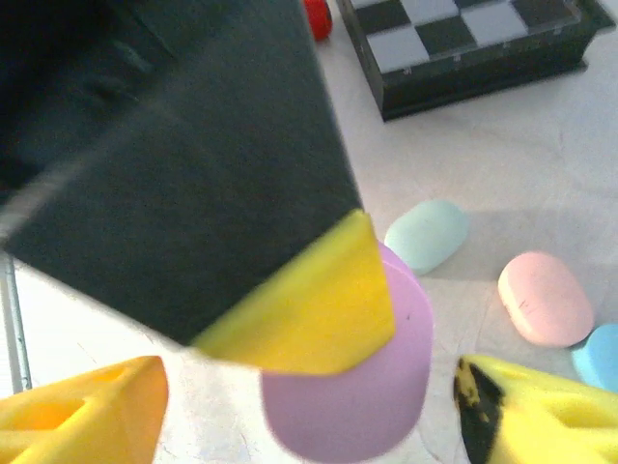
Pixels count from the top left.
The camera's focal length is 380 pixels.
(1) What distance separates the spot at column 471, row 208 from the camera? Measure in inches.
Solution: That's 11.3in.
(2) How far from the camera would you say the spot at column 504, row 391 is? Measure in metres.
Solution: Approximately 0.072m.
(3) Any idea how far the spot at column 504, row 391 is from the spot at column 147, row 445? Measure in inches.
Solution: About 3.0in.
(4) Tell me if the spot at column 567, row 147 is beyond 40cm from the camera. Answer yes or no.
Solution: no
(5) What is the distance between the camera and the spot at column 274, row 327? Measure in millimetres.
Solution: I'd estimate 59mm.
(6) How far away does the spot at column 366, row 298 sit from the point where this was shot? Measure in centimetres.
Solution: I'd say 6.4cm.
